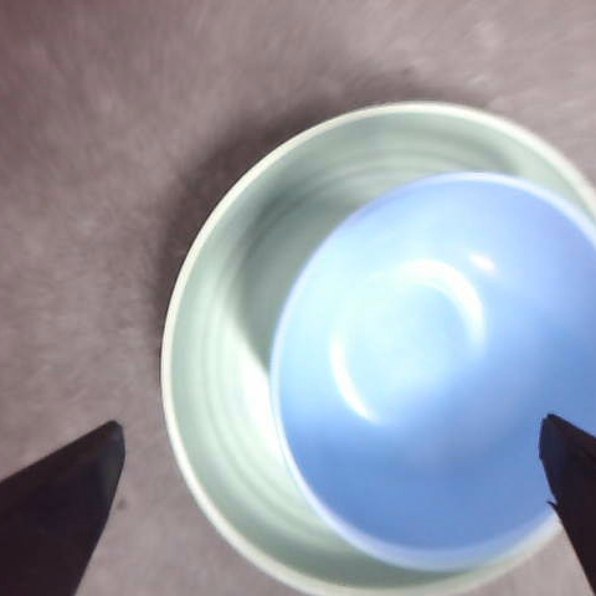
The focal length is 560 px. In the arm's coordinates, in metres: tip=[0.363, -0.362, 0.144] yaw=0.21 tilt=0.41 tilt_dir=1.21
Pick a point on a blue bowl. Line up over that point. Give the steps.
Blue bowl: pixel (465, 309)
Spot straight below the gripper: (290, 383)
Gap right in the image ≈ 0.084 m
Gap up in the image ≈ 0.023 m
Image right, in the arm's axes = (cos(yaw), sin(yaw)) = (cos(0.21), sin(0.21)) = (0.978, 0.208)
Image up, in the arm's axes = (-sin(yaw), cos(yaw)) = (-0.208, 0.978)
Move = gap right · image right + gap up · image up = 0.084 · (0.978, 0.208) + 0.023 · (-0.208, 0.978) = (0.077, 0.040) m
New position = tip + move = (0.363, -0.362) + (0.077, 0.040) = (0.440, -0.322) m
Length of the move = √(0.077² + 0.040²) = 0.087 m
Lined up before moving (within 0.02 m)? 0.087 ≥ 0.02, so no
